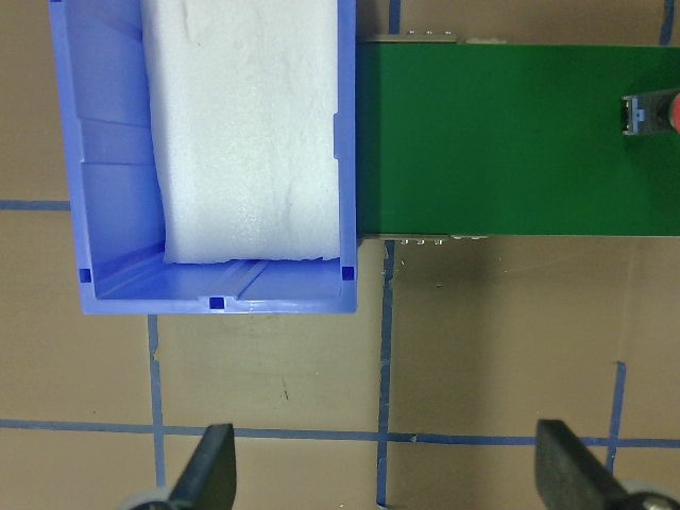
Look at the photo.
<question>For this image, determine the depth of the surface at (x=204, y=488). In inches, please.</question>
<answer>The camera is 4.6 in from the surface at (x=204, y=488).</answer>
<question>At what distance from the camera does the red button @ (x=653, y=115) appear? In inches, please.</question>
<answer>14.2 in or so.</answer>
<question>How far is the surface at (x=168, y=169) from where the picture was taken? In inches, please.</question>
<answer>I'd say 17.4 in.</answer>
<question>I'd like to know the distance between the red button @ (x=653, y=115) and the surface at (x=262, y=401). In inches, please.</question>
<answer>Somewhere around 17.1 in.</answer>
